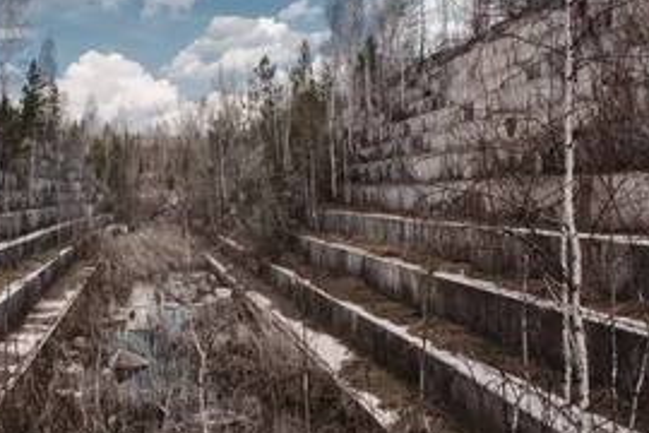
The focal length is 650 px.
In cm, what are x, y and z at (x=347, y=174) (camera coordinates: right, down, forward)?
(47, -115, 1864)

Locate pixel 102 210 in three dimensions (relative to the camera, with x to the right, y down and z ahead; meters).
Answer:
(-13.34, -0.37, 36.91)

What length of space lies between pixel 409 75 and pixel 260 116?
1156cm

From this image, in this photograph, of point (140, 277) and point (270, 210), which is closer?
point (140, 277)

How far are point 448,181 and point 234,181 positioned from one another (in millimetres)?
24048

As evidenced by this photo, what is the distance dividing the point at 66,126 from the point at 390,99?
26.6m

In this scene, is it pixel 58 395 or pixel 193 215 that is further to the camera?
pixel 193 215

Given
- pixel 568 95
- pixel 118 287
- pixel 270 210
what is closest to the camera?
pixel 568 95

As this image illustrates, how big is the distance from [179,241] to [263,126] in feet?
26.9

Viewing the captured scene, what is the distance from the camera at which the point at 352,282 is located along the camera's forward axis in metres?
11.8

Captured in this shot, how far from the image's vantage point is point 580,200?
673 cm

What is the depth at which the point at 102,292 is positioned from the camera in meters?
14.5

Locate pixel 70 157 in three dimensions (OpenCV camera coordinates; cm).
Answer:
(-1588, -371, 3828)

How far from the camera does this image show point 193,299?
1412cm

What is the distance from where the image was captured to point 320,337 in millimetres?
9680

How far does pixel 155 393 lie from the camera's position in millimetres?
6565

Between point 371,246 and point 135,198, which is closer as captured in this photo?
point 371,246

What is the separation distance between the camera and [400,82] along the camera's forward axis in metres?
24.1

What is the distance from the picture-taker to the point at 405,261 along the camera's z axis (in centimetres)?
1026

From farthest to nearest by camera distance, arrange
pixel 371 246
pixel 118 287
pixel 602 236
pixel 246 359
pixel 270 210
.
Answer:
1. pixel 270 210
2. pixel 118 287
3. pixel 371 246
4. pixel 246 359
5. pixel 602 236

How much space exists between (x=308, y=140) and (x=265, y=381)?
14212mm

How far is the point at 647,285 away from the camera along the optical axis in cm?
620

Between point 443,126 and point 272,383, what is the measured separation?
935 cm
